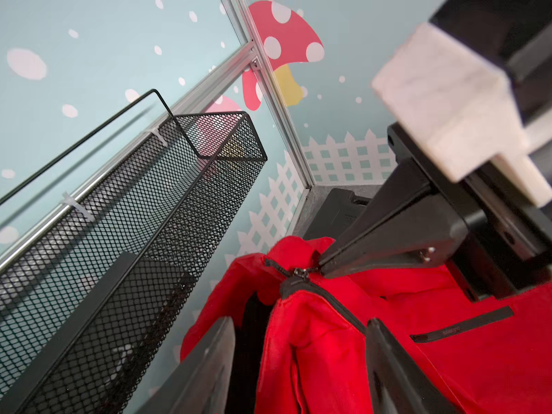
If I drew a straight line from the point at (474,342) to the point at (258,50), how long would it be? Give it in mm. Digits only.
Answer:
713
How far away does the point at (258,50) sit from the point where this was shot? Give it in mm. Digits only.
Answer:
576
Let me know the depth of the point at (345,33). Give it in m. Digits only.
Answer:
0.482
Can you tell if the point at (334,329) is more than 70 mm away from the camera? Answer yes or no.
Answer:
Yes.
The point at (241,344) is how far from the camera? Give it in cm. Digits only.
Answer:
17.0
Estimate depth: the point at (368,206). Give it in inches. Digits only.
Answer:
5.1
